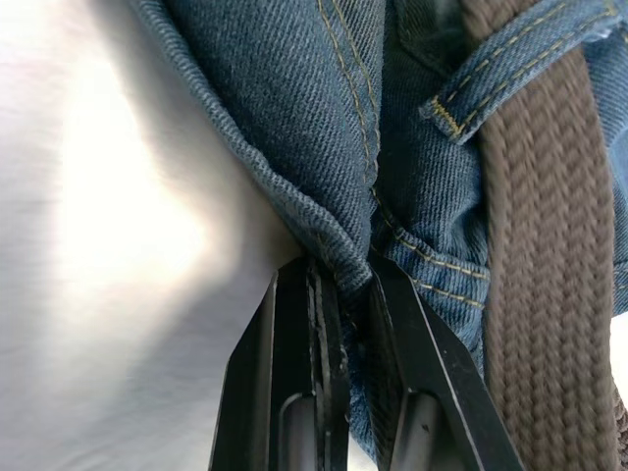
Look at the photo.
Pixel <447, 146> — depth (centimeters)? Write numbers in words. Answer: nine centimetres
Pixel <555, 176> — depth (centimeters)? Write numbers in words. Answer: ten centimetres
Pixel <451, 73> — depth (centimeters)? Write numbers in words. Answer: nine centimetres
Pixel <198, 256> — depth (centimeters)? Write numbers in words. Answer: nine centimetres
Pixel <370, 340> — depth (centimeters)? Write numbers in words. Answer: seven centimetres
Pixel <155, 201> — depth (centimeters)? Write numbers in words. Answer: eight centimetres
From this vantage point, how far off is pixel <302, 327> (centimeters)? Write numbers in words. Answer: six centimetres
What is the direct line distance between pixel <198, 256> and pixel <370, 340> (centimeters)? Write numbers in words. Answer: four centimetres
